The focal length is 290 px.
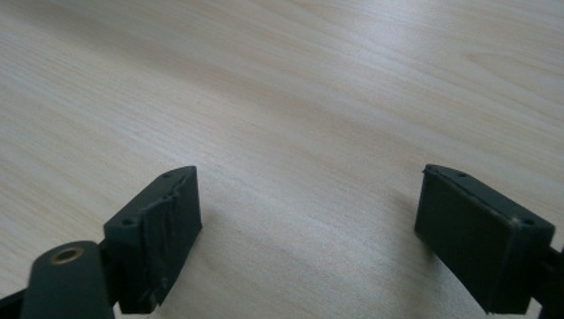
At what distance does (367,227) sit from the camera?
10.3 centimetres

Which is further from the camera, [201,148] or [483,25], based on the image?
[483,25]

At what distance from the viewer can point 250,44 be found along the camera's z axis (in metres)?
0.147

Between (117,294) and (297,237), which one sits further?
(297,237)

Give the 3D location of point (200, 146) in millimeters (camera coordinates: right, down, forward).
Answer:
(-33, -5, 119)

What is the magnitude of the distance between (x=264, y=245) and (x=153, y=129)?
0.225ft

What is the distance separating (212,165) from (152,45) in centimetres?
7.9

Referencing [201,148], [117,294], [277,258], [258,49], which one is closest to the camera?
[117,294]

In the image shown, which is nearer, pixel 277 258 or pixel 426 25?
pixel 277 258

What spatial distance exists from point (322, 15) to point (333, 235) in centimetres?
11.9

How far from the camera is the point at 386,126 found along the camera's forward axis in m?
0.123

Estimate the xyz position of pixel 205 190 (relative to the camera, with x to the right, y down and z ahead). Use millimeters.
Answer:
(-29, 12, 110)

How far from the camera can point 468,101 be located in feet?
0.421

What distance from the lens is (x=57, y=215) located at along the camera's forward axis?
106 mm

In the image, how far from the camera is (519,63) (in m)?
0.139

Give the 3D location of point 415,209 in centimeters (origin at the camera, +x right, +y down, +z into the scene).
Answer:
(4.9, 1.8, 10.6)

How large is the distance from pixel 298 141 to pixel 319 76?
37 mm

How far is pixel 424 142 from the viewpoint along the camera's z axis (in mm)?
119

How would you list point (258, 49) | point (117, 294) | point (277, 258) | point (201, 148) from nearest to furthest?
point (117, 294) < point (277, 258) < point (201, 148) < point (258, 49)

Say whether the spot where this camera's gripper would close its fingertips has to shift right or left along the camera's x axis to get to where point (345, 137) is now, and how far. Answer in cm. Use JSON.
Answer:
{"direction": "right", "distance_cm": 1.8}

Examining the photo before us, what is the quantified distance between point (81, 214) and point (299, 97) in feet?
0.322

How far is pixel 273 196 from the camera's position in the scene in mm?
109

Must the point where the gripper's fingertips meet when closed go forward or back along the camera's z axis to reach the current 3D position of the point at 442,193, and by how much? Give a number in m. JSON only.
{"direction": "back", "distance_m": 0.037}

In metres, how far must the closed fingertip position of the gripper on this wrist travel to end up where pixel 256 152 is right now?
0.022

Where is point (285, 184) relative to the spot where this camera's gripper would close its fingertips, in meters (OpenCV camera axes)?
(-0.007, 0.003, -0.002)

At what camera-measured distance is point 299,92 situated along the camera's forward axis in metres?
0.132

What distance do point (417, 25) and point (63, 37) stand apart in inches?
7.36
